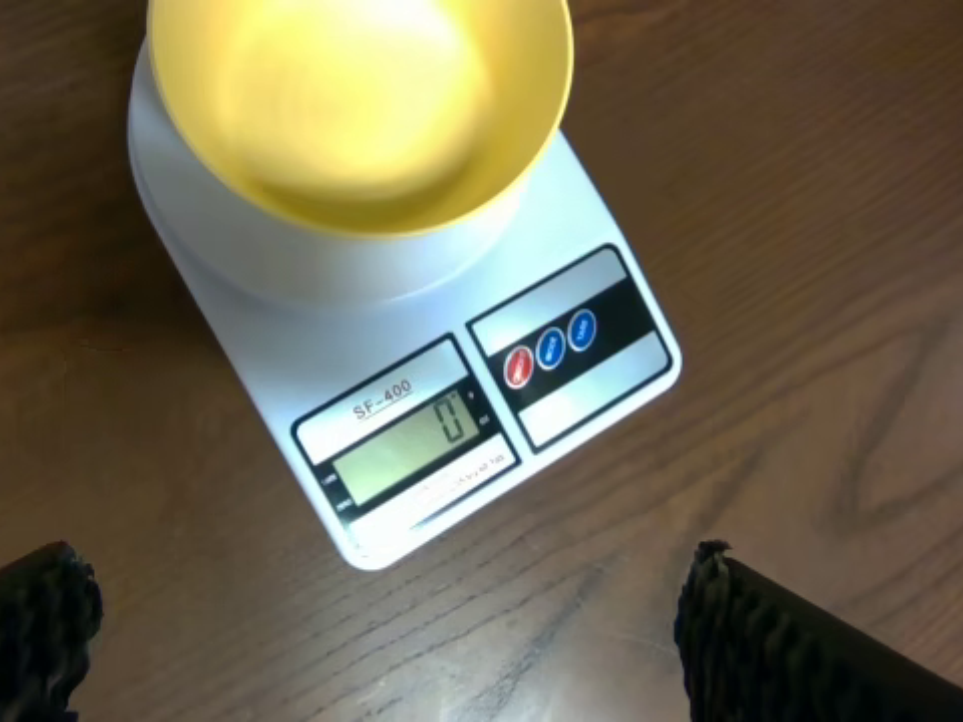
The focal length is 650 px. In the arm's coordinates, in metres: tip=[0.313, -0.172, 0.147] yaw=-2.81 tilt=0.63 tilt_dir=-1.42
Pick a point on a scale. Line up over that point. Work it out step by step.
Scale: at (446, 351)
Going straight down, the gripper lands at: (343, 518)
Offset right in the image ≈ 0.036 m
Offset up in the image ≈ 0.059 m
Image right, in the arm's axes = (cos(yaw), sin(yaw)) = (cos(-2.81), sin(-2.81)) = (-0.946, -0.326)
Image up, in the arm's axes = (-sin(yaw), cos(yaw)) = (0.326, -0.946)
Move = offset right · image right + offset up · image up = 0.036 · (-0.946, -0.326) + 0.059 · (0.326, -0.946) = (-0.015, -0.068) m
New position = tip + move = (0.313, -0.172) + (-0.015, -0.068) = (0.298, -0.240) m
Distance to move = √((-0.015)² + (-0.068)²) = 0.070 m
Lined up before the move (within 0.02 m)? 0.070 ≥ 0.02, so no
